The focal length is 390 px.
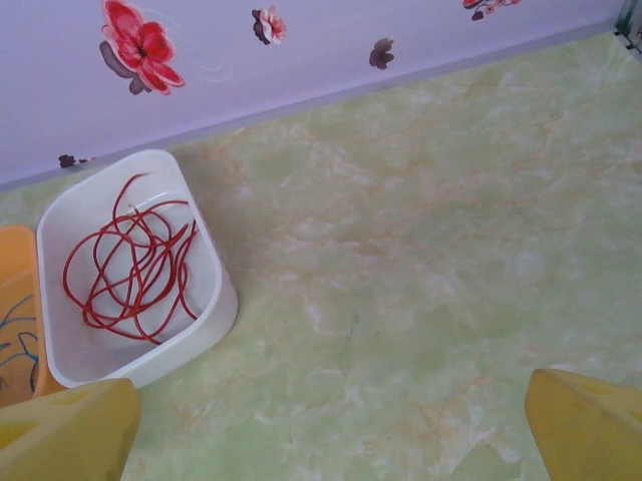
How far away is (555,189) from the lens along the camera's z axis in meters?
0.370

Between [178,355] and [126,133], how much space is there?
376 mm

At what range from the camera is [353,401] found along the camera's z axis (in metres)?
0.315

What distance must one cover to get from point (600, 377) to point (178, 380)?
34.7 centimetres

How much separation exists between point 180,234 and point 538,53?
476 millimetres

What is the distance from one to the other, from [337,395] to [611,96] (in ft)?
1.370

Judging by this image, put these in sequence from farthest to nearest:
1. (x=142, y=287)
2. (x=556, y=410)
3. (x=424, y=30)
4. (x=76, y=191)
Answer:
1. (x=424, y=30)
2. (x=76, y=191)
3. (x=142, y=287)
4. (x=556, y=410)

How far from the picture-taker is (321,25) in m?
0.461

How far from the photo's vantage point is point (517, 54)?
0.477 m

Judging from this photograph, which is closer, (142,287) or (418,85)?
(142,287)

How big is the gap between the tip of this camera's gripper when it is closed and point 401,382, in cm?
24.2

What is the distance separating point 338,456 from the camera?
0.973ft

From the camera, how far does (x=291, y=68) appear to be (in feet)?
1.649

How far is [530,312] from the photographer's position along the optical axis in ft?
1.046

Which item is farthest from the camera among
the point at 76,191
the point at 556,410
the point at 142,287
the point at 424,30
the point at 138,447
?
the point at 424,30

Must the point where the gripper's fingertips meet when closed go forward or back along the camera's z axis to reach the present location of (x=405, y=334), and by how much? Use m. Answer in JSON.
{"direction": "forward", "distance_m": 0.240}

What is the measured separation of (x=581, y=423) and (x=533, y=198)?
341 mm

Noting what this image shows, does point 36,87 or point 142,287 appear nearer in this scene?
point 142,287

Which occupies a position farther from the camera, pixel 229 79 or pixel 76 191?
pixel 229 79

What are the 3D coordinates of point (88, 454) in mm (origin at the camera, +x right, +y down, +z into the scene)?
(-47, 43, 77)

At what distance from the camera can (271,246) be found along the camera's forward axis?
1.346ft

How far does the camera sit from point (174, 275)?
0.410m

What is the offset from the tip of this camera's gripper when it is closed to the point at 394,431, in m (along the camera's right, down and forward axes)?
(0.052, 0.109, 0.204)

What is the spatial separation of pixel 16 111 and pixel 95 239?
0.736ft

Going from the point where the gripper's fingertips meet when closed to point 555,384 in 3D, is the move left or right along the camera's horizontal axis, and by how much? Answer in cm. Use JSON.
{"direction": "right", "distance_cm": 4.7}

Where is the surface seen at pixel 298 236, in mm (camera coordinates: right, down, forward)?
(-26, -4, 409)

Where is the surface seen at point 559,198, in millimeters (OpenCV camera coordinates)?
(222, -40, 364)
